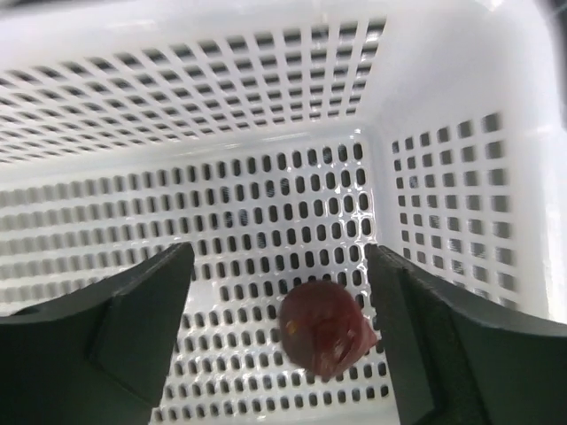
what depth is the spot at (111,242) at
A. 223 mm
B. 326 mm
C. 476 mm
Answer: A
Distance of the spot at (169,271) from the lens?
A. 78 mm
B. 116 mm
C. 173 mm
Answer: B
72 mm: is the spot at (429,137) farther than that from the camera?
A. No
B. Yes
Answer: B
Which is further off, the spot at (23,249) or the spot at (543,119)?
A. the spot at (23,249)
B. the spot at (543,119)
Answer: A
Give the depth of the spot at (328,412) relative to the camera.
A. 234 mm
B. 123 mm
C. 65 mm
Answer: A
